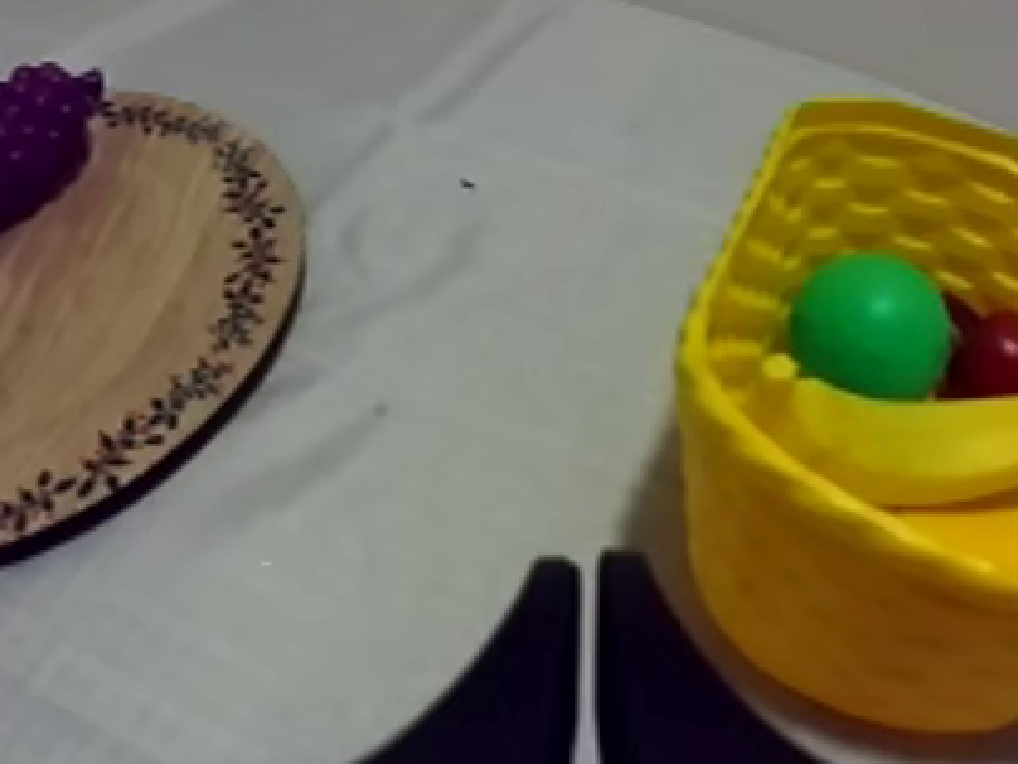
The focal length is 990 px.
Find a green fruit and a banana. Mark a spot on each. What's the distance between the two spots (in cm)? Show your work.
Green fruit: pixel (868, 321), depth ≈ 36.3 cm
Banana: pixel (948, 450), depth ≈ 34.7 cm
Gap in the image plane ≈ 5.5 cm
Depth gap = 36.3 - 34.7 = 1.6 cm
Distance = sqrt(gap in the image plane^2 + depth gap^2) = sqrt(5.5^2 + 1.6^2) = 5.7 cm
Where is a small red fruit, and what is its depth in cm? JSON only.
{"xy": [1001, 359], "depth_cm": 38.0}
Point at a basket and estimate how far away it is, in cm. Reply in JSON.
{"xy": [938, 639], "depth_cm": 24.0}
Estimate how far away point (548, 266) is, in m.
0.430
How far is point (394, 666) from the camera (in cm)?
28.3
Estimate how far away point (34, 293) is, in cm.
36.4
